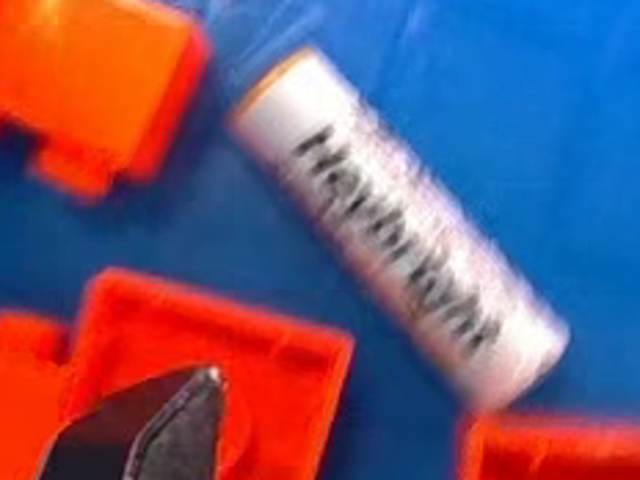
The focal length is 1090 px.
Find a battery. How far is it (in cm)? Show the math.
Location: (398, 230)
Opposite edges: (264, 77), (533, 383)
Apparent size = √((533 − 264)² + (383 − 77)²) = 407 px
Actual size ≈ 5.2 cm
Distance = focal length × actual size ÷ apparent size = 1090 × 5.2 ÷ 407 = 13.9 cm
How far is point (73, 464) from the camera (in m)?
0.078
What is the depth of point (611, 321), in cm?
14.3
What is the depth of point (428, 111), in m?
0.143
